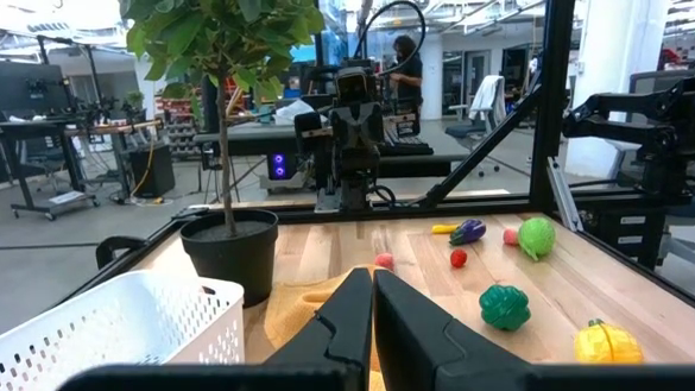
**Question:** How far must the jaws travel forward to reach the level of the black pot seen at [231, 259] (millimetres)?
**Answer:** 325

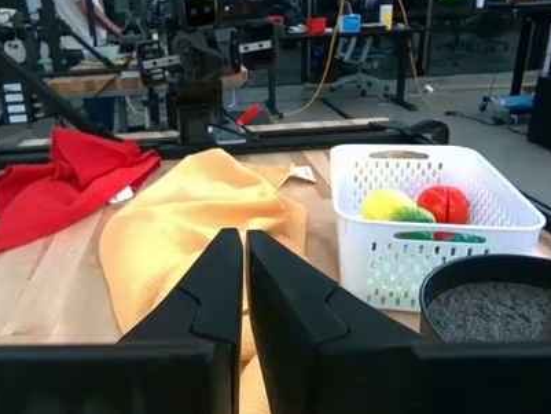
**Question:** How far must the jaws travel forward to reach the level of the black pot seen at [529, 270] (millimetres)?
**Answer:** 120

